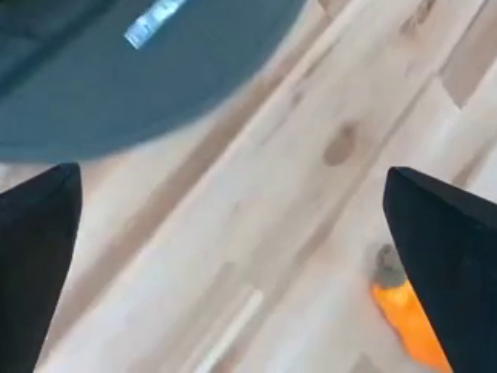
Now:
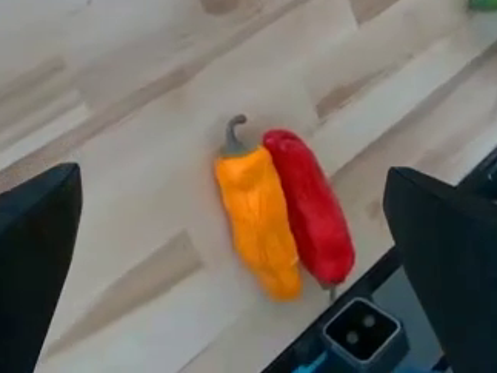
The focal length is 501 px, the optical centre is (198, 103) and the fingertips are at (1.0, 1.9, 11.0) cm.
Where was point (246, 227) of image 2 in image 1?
[415, 339]
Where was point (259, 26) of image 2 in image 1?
[375, 156]
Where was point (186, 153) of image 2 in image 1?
[347, 291]
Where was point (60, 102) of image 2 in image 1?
[240, 297]
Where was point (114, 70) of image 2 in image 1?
[272, 250]
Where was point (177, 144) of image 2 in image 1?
[338, 287]
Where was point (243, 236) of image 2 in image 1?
[414, 345]
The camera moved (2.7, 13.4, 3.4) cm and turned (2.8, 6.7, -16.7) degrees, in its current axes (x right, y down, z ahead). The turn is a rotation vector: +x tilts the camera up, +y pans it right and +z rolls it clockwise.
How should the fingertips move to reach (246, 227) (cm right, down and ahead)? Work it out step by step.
Match in image 1: (415, 339)
Lens distortion: small
Without the rotation = (415, 339) rotated by (-2.8, -6.7, 16.7) degrees = (276, 405)
Parallax in y = 405 - 227 = 178 px
Pixels from centre = 405 - 103 = 302 px
Depth = (focal length · move down - pixels from centre · move ahead) / parallax = (501 · 13.4 - 302 · 3.4) / 178 = (6713.4 - 1026.8) / 178 = 5686.6 / 178 = 31.9 cm
Right of the camera = (x - centre x) · depth / focal length = (246 - 198) · 31.9 / 501 = 3.1 cm
Down from the camera = (y - centre y) · depth / focal length = (227 - 103) · 31.9 / 501 = 7.9 cm
From the fingertips = (right, down, depth) - fingertips = (3.1, 7.9, 31.9) - (1.0, 1.9, 11.0) = (2.1, 6.0, 20.9) cm
Is that point where the fingertips would close? no
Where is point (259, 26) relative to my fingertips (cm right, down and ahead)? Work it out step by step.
Match in image 1: (375, 156)
Lens distortion: small
Without the rotation = (375, 156) rotated by (-2.8, -6.7, 16.7) degrees = (288, 218)
Parallax in y = 218 - 26 = 192 px
Pixels from centre = 218 - 103 = 115 px
Depth = (focal length · move down - pixels from centre · move ahead) / parallax = (501 · 13.4 - 115 · 3.4) / 192 = (6713.4 - 391) / 192 = 6322.4 / 192 = 32.9 cm
Right of the camera = (x - centre x) · depth / focal length = (259 - 198) · 32.9 / 501 = 4.0 cm
Down from the camera = (y - centre y) · depth / focal length = (26 - 103) · 32.9 / 501 = -5.1 cm
From the fingertips = (right, down, depth) - fingertips = (4.0, -5.1, 32.9) - (1.0, 1.9, 11.0) = (3.0, -7.0, 21.9) cm
Is that point where the fingertips would close? no
